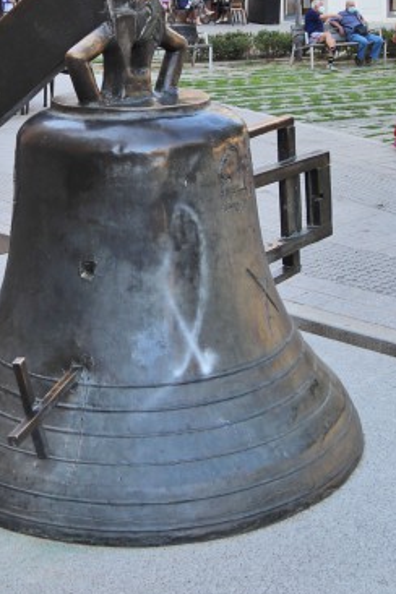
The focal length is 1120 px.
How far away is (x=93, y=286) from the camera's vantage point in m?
2.49

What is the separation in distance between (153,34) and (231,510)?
41.1 inches

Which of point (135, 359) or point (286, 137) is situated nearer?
point (135, 359)

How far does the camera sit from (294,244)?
3.06 meters

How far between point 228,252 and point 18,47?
668 mm

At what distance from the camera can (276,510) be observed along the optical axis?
2575 mm

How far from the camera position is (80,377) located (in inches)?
98.4

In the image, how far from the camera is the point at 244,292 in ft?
8.60

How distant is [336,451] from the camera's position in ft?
9.07

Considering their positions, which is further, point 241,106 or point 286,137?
point 241,106

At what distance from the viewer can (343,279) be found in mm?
6135

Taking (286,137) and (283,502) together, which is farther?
(286,137)

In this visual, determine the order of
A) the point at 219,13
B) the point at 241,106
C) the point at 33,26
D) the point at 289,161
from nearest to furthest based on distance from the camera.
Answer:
the point at 33,26 → the point at 289,161 → the point at 241,106 → the point at 219,13

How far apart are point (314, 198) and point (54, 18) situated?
3.40 feet

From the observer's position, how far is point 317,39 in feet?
60.1

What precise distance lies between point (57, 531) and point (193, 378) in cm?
44

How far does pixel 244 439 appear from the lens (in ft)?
8.25

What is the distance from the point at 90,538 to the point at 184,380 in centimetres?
39

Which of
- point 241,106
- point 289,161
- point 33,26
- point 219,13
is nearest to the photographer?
point 33,26

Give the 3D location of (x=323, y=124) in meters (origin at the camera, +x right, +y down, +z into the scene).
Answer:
(1.32, -1.81, 11.75)

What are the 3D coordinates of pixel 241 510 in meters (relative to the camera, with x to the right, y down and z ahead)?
(0.09, 0.46, 2.51)

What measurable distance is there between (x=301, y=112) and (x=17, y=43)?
10.4 meters

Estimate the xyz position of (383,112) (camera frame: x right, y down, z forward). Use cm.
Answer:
(211, -209, 1272)
